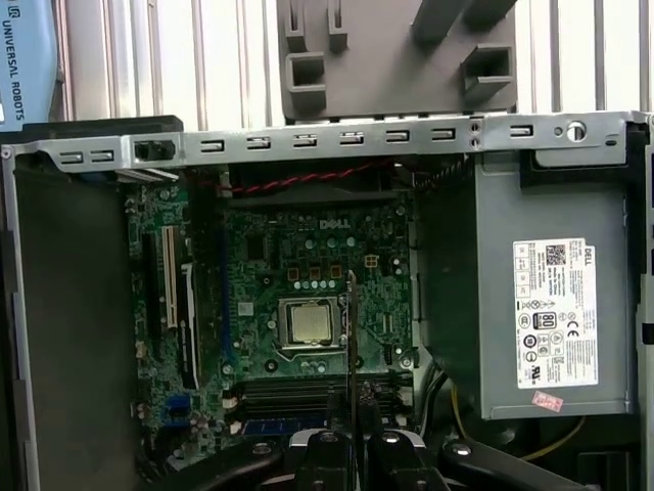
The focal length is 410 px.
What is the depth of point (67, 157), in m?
0.19
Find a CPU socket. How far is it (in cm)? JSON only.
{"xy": [309, 323], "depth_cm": 34.8}
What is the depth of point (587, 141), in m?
0.19
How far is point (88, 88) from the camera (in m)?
0.36
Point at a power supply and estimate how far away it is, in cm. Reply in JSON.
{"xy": [542, 308], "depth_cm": 20.9}
